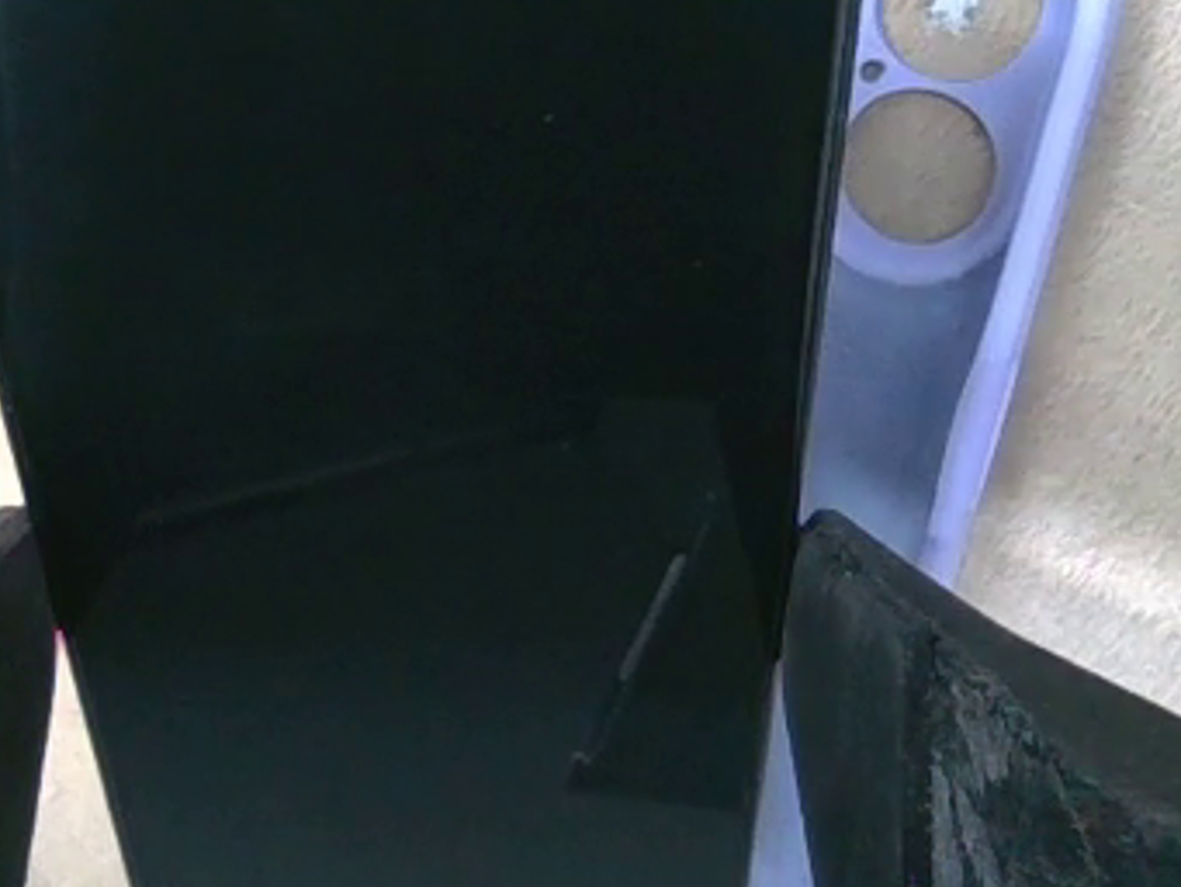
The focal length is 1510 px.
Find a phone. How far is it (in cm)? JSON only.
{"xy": [386, 43], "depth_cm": 11.2}
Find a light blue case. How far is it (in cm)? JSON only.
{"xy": [926, 320], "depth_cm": 16.5}
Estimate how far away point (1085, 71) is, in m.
0.149
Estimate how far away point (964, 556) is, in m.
0.172
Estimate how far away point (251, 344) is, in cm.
12.6
